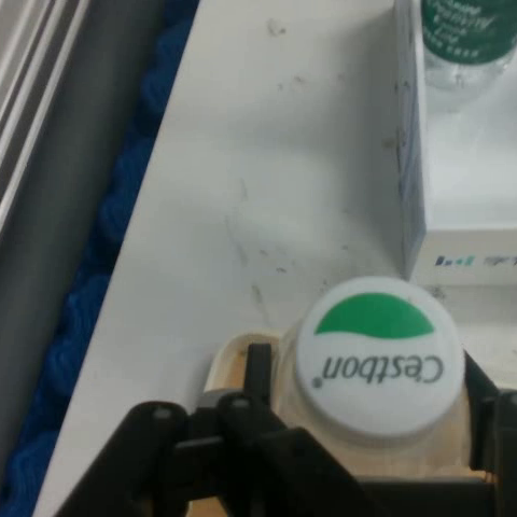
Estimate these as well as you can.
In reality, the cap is 3.7 centimetres wide.
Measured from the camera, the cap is 14.8 centimetres away.
